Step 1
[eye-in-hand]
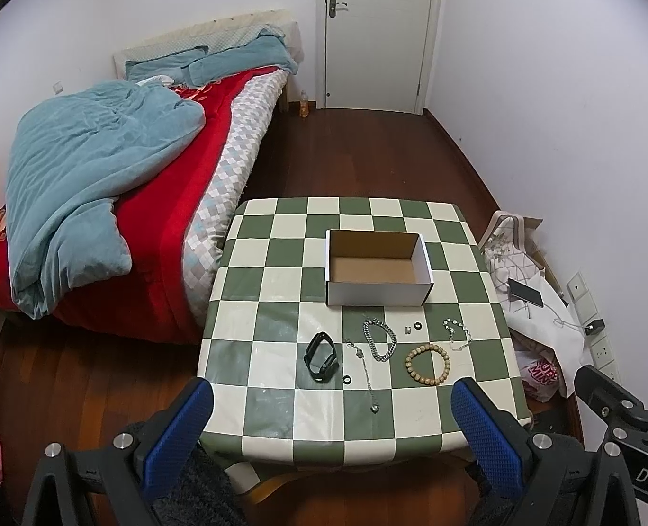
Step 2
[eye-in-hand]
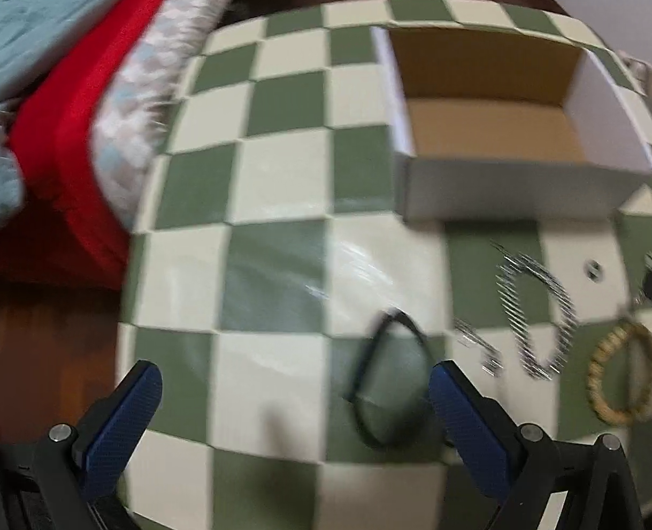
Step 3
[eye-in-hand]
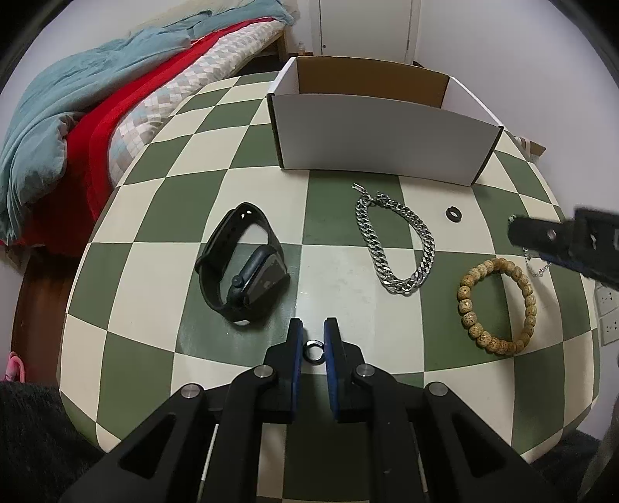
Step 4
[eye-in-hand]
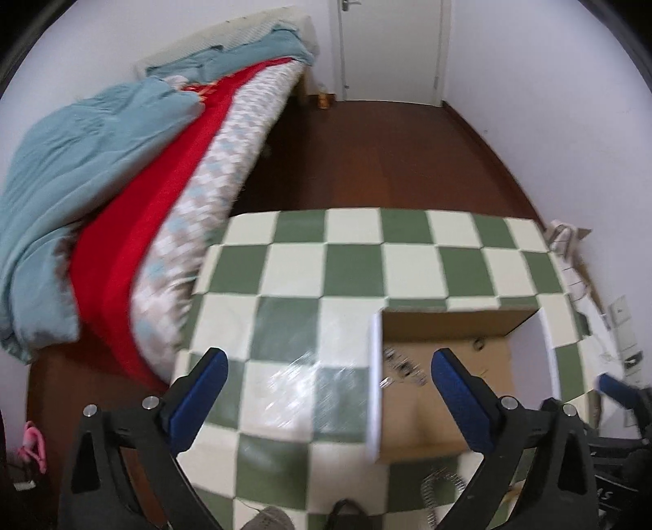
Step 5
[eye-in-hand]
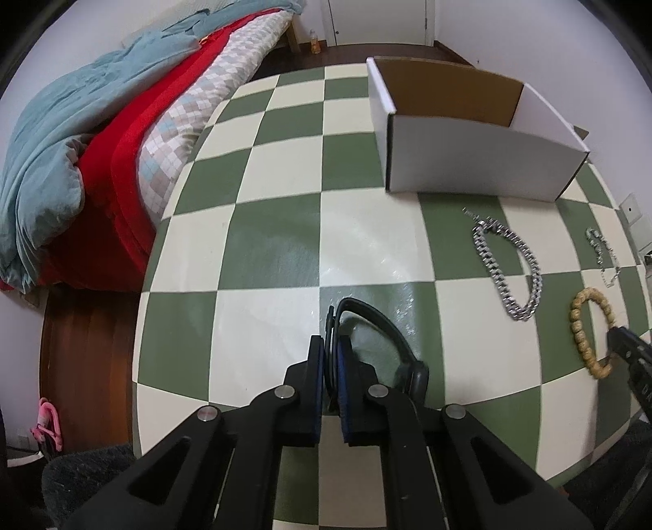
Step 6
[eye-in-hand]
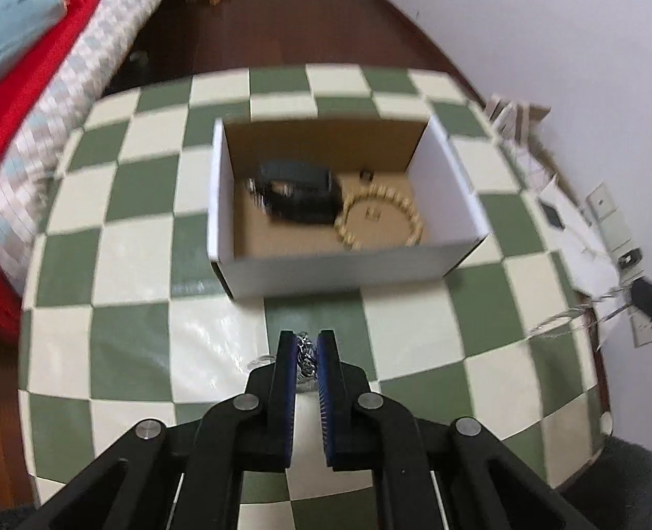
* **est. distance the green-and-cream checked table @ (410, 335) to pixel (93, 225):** 29.6 cm
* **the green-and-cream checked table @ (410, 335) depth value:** 23.5 cm
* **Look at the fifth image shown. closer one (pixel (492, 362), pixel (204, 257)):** Pixel (492, 362)
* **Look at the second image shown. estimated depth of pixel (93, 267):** 43.0 cm
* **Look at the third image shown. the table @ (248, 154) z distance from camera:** 20.2 cm
